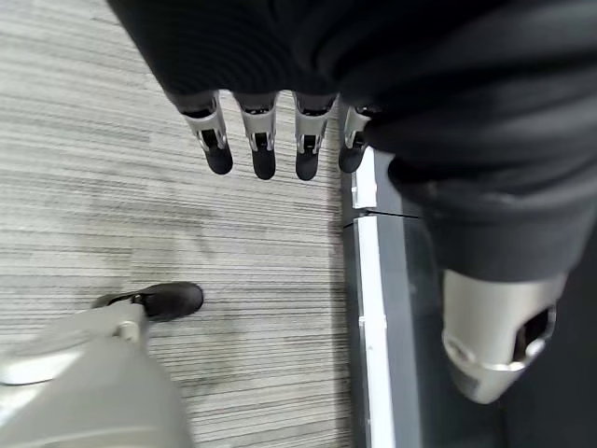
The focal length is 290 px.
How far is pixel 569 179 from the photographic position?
0.046 m

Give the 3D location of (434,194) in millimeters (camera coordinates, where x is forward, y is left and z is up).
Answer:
(52, -23, 8)

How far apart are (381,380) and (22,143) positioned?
784 mm

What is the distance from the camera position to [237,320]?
61.6cm

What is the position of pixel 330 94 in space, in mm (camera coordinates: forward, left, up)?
(99, -8, 49)

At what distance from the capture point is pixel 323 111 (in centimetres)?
12.1

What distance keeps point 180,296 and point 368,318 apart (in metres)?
0.367

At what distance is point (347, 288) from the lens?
688 millimetres

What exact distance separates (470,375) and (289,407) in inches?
25.88

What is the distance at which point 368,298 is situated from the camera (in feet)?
1.860

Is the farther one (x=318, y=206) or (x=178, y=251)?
(x=318, y=206)

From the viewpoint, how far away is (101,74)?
0.589m

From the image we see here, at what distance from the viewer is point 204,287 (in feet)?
1.976

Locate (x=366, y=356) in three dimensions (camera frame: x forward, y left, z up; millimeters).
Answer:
(556, -112, -218)

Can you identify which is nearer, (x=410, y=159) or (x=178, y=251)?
(x=410, y=159)

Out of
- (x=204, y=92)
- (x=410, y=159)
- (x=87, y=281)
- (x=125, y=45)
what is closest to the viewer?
(x=410, y=159)

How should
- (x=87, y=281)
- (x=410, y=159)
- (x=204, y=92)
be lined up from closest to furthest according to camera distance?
(x=410, y=159) → (x=204, y=92) → (x=87, y=281)

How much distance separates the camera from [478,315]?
5.7 cm

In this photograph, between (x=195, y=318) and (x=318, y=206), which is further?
(x=318, y=206)

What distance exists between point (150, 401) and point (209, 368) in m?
0.449

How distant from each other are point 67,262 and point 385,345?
0.600 metres

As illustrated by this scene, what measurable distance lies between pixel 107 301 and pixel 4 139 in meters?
0.343

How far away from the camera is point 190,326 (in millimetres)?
583
